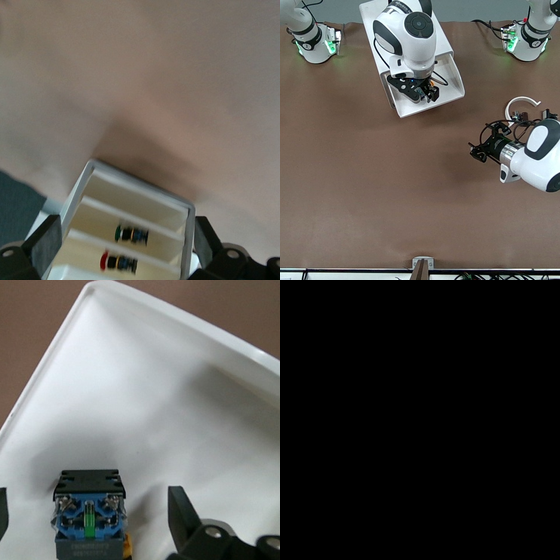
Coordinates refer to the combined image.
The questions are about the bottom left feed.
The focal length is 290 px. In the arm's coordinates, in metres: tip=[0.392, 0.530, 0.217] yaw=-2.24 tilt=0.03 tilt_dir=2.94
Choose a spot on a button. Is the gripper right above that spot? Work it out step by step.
Button: pixel (88, 517)
Where the gripper would land: (87, 493)
Gap right in the picture ≈ 0.001 m
Gap up in the picture ≈ 0.000 m
Picture right, in the arm's axes = (cos(yaw), sin(yaw)) = (cos(-2.24), sin(-2.24)) = (-0.620, -0.784)
Picture up, in the arm's axes = (-sin(yaw), cos(yaw)) = (0.784, -0.620)
Move = gap right × picture right + gap up × picture up = 0.001 × (-0.620, -0.784) + 0.000 × (0.784, -0.620) = (-0.001, -0.001) m
Target = tip + move = (0.392, 0.530) + (-0.001, -0.001) = (0.391, 0.529) m
Length of the move = √((-0.001)² + (-0.001)²) = 0.001 m
Lined up (within 0.02 m)? 0.001 < 0.02, so yes
